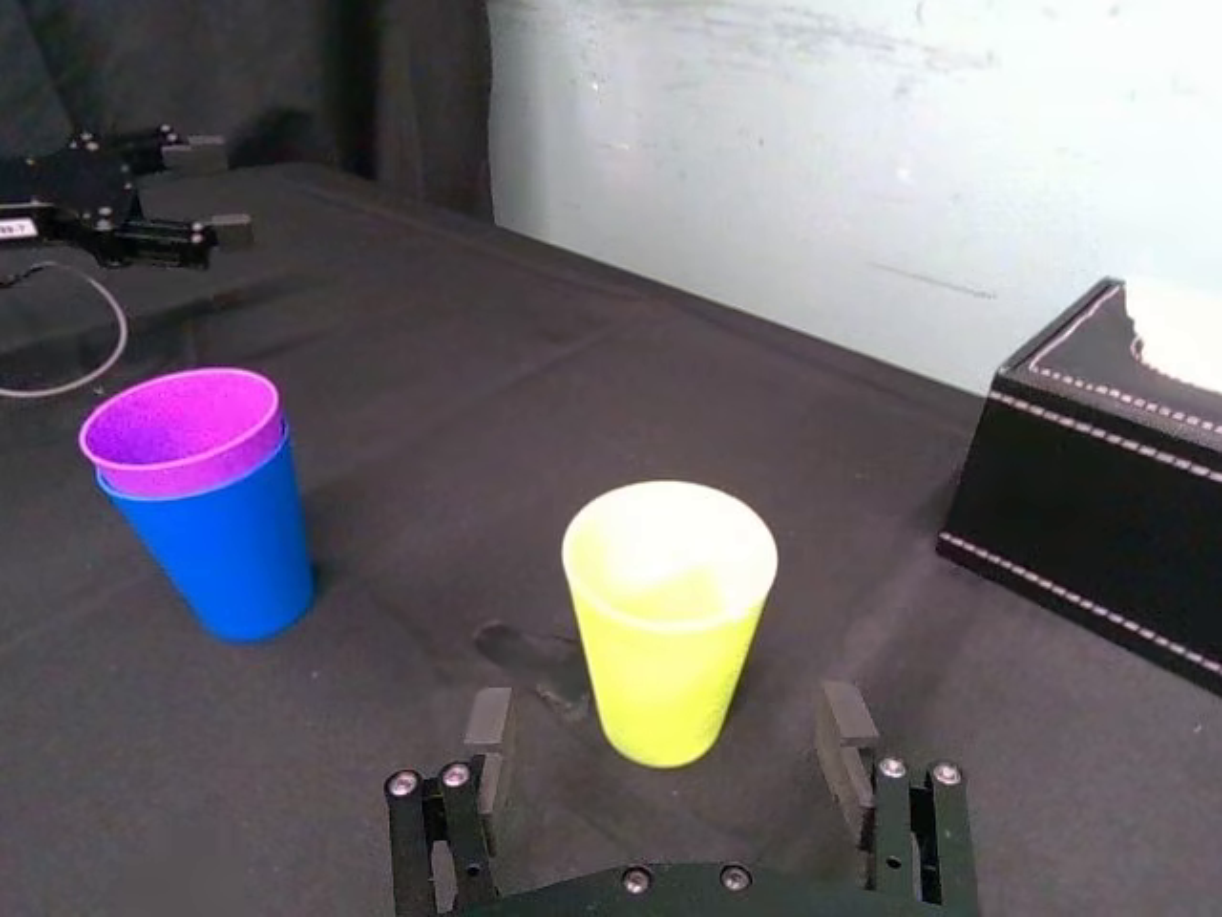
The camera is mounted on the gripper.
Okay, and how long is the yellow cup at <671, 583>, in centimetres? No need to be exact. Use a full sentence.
Lengthwise, the yellow cup at <671, 583> comes in at around 9 cm.
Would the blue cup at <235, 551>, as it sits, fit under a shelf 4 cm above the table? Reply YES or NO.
NO
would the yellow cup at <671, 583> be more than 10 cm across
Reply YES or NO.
NO
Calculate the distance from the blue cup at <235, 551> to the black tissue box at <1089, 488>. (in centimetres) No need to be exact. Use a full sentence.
The distance of the blue cup at <235, 551> from the black tissue box at <1089, 488> is about 31 cm.
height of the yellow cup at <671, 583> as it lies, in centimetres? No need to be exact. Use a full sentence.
As it sits, the yellow cup at <671, 583> is 8 cm tall.
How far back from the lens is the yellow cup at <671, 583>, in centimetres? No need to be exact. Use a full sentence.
The depth of the yellow cup at <671, 583> is 26 cm.
